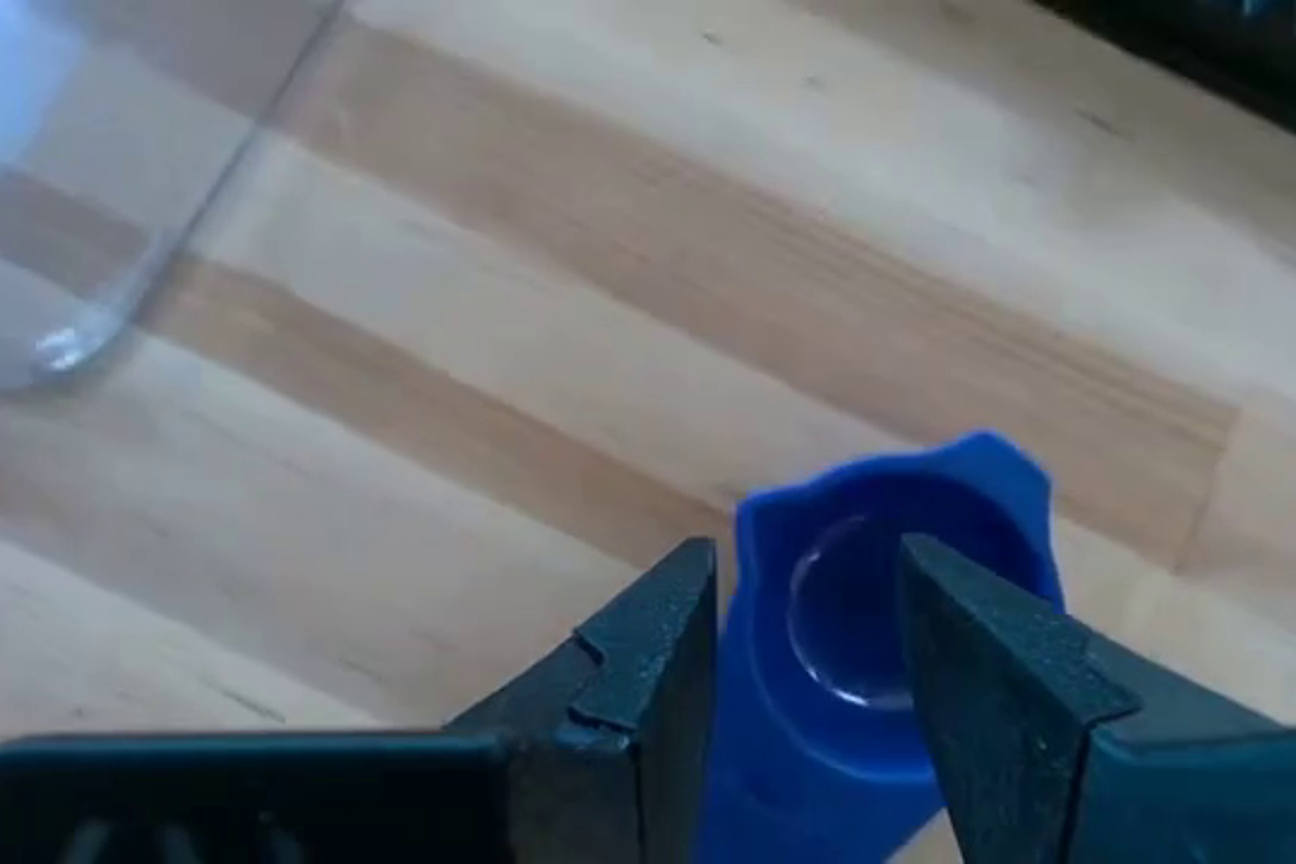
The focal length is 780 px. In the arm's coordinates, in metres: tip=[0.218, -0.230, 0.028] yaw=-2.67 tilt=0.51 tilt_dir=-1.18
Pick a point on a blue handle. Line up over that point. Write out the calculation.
Blue handle: pixel (819, 778)
Going straight down, the gripper lands at: (799, 563)
Offset right in the image ≈ 0.003 m
Offset up in the image ≈ -0.034 m
Image right, in the arm's axes = (cos(yaw), sin(yaw)) = (cos(-2.67), sin(-2.67)) = (-0.891, -0.454)
Image up, in the arm's axes = (-sin(yaw), cos(yaw)) = (0.454, -0.891)
Move = offset right × image right + offset up × image up = 0.003 × (-0.891, -0.454) + (-0.034) × (0.454, -0.891) = (-0.018, 0.029) m
New position = tip + move = (0.218, -0.230) + (-0.018, 0.029) = (0.200, -0.201) m
Length of the move = √((-0.018)² + 0.029²) = 0.034 m
Lined up before the move (within 0.02 m)? 0.034 ≥ 0.02, so no
